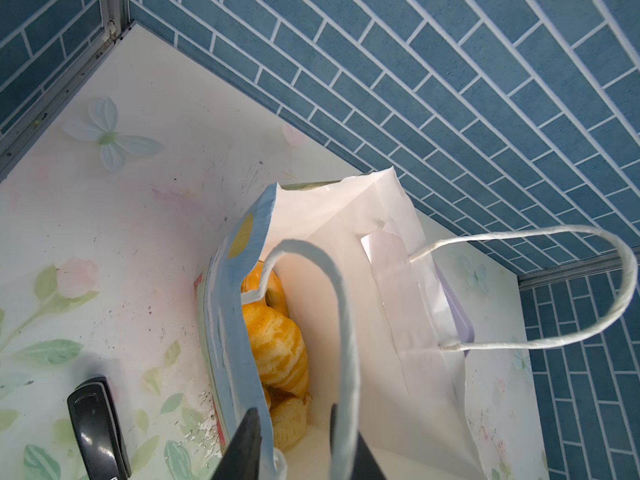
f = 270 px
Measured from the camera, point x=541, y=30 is 0.436 meters away.
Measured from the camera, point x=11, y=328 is 0.246 meters away.
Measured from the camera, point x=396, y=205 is 0.197 meters away.
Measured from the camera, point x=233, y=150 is 0.484 meters away.
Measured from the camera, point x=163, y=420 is 0.287 meters away.
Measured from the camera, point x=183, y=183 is 0.407 meters away.
